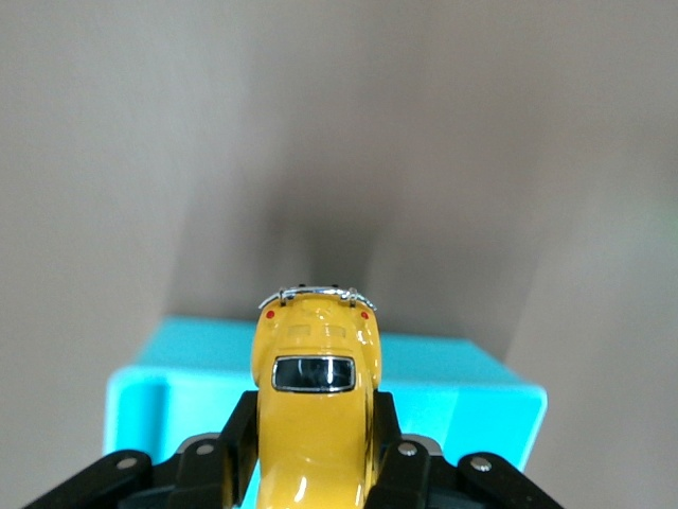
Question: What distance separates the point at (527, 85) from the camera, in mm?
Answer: I'd estimate 350 millimetres.

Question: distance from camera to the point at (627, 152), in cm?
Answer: About 39.3 centimetres from the camera.

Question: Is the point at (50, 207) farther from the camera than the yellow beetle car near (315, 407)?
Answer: yep

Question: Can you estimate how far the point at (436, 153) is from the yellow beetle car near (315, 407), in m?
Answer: roughly 0.272 metres

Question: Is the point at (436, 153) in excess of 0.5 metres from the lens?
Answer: nope

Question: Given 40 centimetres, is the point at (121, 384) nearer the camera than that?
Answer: yep

